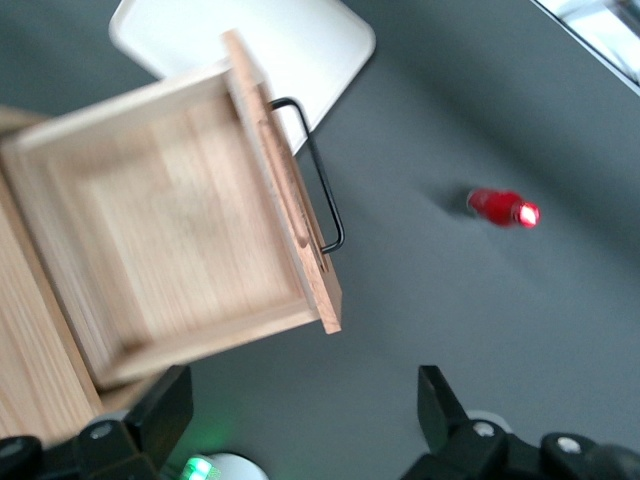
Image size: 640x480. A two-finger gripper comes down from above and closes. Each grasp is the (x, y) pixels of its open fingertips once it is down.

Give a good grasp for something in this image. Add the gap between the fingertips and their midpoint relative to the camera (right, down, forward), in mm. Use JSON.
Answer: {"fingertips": [[507, 232], [519, 191]], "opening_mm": 54, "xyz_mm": [244, -36, 496]}

